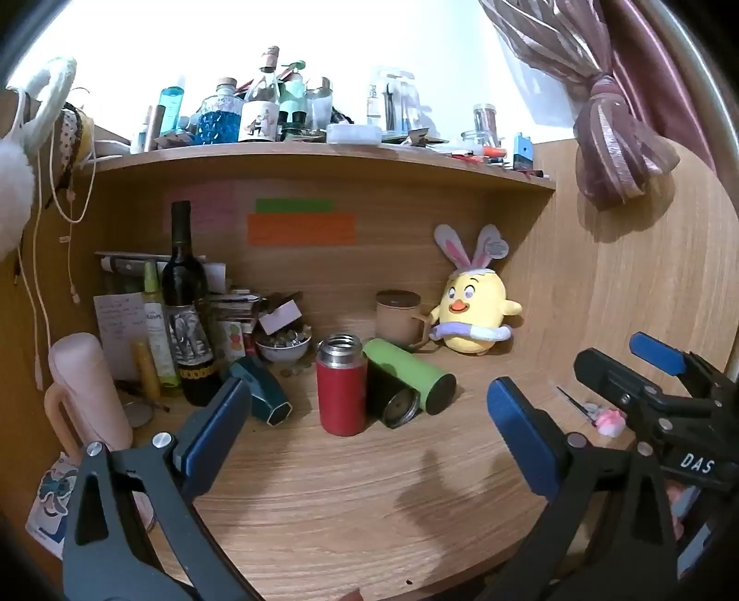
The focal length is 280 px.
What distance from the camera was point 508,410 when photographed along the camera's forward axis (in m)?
0.09

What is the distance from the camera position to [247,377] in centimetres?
34.3

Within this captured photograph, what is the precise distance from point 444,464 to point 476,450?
0.168 feet

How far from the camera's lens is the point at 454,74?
0.52 meters

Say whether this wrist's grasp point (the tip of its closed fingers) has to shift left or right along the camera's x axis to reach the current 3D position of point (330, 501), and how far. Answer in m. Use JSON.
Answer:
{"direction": "left", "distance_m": 0.040}

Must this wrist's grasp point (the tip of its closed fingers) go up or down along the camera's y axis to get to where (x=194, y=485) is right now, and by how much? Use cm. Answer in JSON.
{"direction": "down", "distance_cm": 1.8}

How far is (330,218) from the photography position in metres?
0.54

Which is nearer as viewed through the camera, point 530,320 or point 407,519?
point 407,519

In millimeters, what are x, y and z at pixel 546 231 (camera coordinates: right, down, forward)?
(334, -128, 452)

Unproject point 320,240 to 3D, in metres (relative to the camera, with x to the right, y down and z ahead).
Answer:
(-0.096, -0.115, 0.542)

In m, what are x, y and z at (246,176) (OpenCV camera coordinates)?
(-0.215, -0.215, 0.429)

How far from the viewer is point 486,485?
249 mm

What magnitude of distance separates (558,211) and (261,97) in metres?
0.51

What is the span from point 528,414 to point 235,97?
1.422 feet

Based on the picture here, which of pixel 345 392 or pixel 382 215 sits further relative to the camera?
pixel 382 215

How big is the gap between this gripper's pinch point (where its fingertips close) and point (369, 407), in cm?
25.7

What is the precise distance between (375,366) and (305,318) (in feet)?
0.75

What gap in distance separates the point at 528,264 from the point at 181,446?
594 mm

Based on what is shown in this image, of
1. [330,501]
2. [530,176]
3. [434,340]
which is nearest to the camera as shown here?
[330,501]

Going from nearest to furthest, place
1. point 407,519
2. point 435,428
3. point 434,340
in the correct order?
point 407,519 → point 435,428 → point 434,340

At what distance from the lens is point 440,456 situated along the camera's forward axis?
30.2 cm

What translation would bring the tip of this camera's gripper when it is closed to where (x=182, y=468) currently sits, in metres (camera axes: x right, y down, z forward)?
(-0.052, 0.012, -0.074)

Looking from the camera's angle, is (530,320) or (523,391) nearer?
(523,391)

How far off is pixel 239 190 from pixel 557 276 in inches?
24.02

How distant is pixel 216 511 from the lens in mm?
195

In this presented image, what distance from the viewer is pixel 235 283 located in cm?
51.2

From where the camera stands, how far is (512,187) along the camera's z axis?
0.46m
